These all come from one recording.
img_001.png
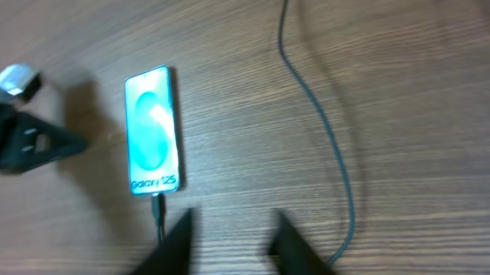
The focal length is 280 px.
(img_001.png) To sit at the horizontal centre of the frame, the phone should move right.
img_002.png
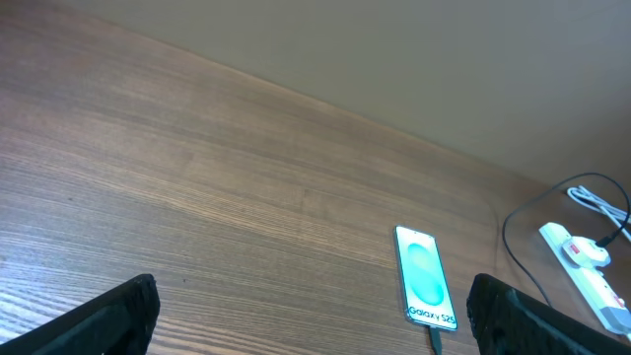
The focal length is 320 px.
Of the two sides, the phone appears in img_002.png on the right.
